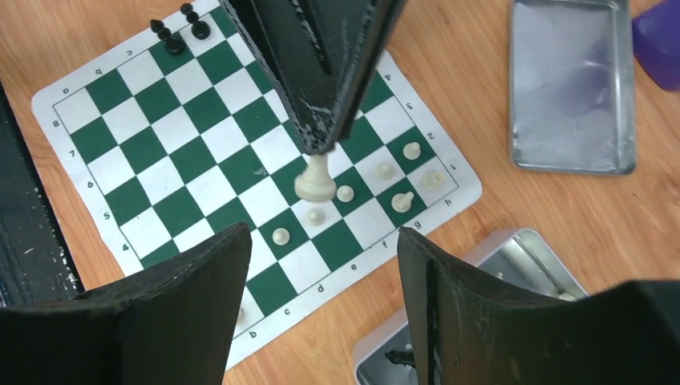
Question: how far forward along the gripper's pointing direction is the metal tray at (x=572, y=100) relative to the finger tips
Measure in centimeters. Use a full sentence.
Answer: The forward distance from the fingertips along the approach axis to the metal tray at (x=572, y=100) is 21.0 cm.

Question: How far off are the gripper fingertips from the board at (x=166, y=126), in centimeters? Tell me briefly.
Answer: The board at (x=166, y=126) lies roughly 26.9 cm from the fingertips.

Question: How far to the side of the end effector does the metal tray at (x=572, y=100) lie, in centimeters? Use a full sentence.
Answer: The sideways correction needed to align the end effector with the metal tray at (x=572, y=100) is 24.5 cm to the right.

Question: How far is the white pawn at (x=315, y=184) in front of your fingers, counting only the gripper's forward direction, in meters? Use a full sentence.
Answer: Depth-wise, along the approach, the white pawn at (x=315, y=184) lies in front of the fingers by 0.028 m.

